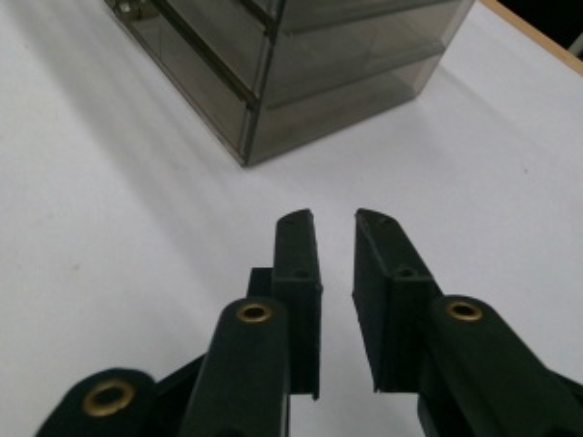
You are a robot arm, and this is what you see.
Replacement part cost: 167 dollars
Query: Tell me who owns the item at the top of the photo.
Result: Can't tell from the photo
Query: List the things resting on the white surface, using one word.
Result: Drawers
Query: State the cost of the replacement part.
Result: 167 dollars
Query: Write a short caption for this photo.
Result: A black gripper reaches over a white table toward a smoky translucent drawer unit.
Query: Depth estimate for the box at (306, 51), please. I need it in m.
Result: 0.155
